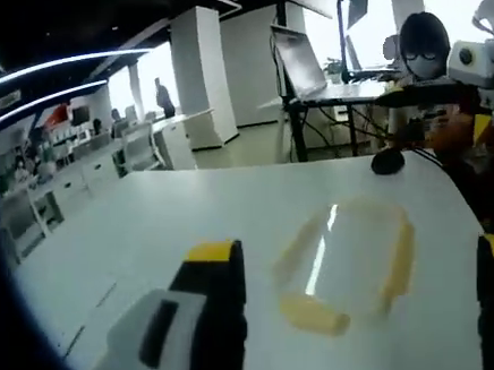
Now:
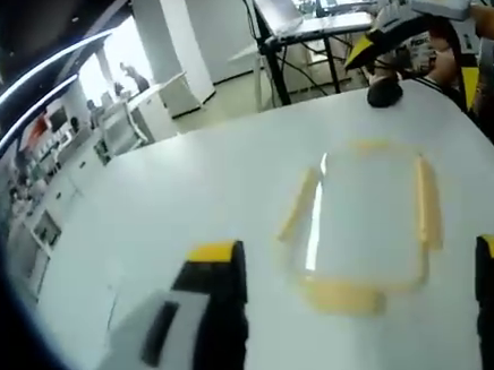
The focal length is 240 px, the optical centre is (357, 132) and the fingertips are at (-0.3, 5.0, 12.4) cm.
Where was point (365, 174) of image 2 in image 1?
[356, 229]
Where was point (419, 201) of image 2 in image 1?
[395, 256]
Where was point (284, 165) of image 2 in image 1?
[288, 212]
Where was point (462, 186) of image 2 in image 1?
[436, 247]
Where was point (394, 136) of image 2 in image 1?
[389, 200]
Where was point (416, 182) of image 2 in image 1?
[397, 240]
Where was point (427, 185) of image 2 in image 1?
[405, 243]
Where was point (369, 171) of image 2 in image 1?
[361, 227]
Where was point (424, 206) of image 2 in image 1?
[397, 259]
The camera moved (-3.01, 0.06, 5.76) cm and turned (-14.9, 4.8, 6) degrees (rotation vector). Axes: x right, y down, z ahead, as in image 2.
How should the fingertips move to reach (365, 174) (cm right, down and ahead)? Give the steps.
Match in image 1: (356, 229)
Lens distortion: small
Corrected for the turn = (356, 229) rotated by (14.9, -4.8, -6) degrees = (343, 163)
Parallax in x = 343 - 365 = -22 px
Pixels from centre = 343 - 357 = -14 px
Depth = (focal length · move right - pixels from centre · move ahead) / parallax = (240 · (-3.01) - (-14) · 5.76) / (-22) = (-722.4 - (-80.64)) / (-22) = -641.76 / (-22) = 29.2 cm
Right of the camera ≈ 1.0 cm
Down from the camera ≈ 5.3 cm
From the fingertips = (right, down, depth) - fingertips = (1.0, 5.3, 29.2) - (-0.3, 5.0, 12.4) = (1.3, 0.3, 16.8) cm
Would the fingertips close on that exact spot? no
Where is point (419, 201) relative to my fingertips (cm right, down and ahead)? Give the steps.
Match in image 1: (395, 256)
Lens distortion: large, but it has little effect on this depth
Corrected for the turn = (395, 256) rotated by (14.9, -4.8, -6) degrees = (381, 181)
Parallax in x = 381 - 419 = -38 px
Pixels from centre = 381 - 357 = 24 px
Depth = (focal length · move right - pixels from centre · move ahead) / parallax = (240 · (-3.01) - 24 · 5.76) / (-38) = (-722.4 - 138.24) / (-38) = -860.64 / (-38) = 22.6 cm
Right of the camera ≈ 6.2 cm
Down from the camera ≈ 7.0 cm
From the fingertips = (right, down, depth) - fingertips = (6.2, 7.0, 22.6) - (-0.3, 5.0, 12.4) = (6.5, 2.0, 10.2) cm
Would the fingertips close on that exact spot? no
